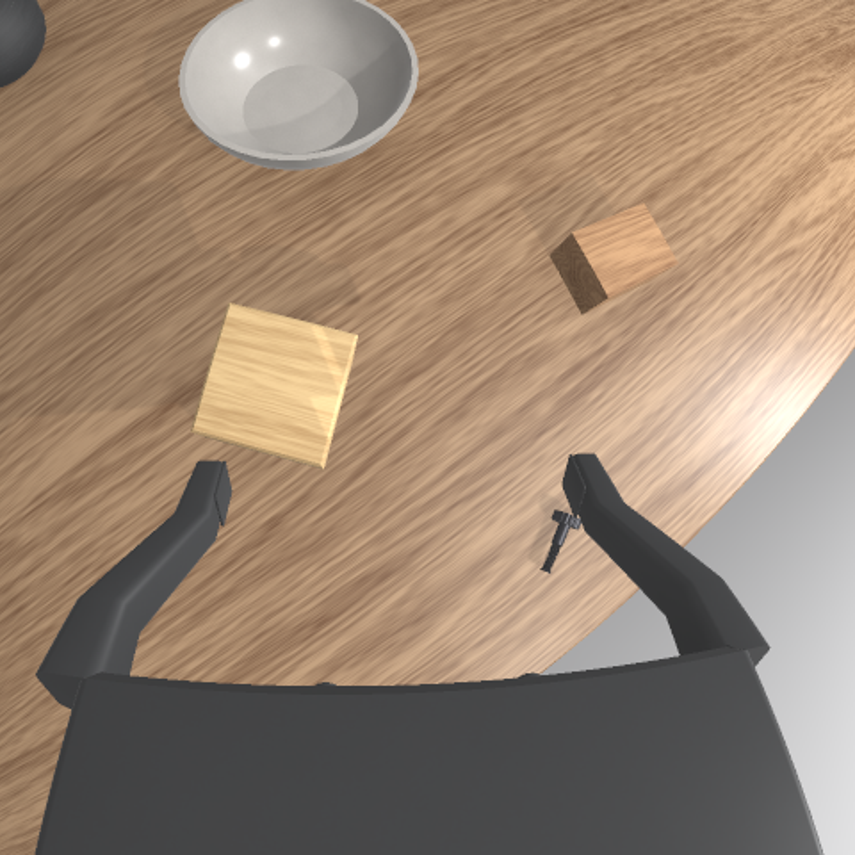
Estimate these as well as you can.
* **lateral correction for the block at <611, 257>:** right 11 cm
* **forward gap from the jaw tips along the approach axis to the block at <611, 257>:** 12 cm
* **claw tip to the bolt at <560, 535> distance:** 13 cm
* **the cube at <275, 385> camera depth:** 21 cm
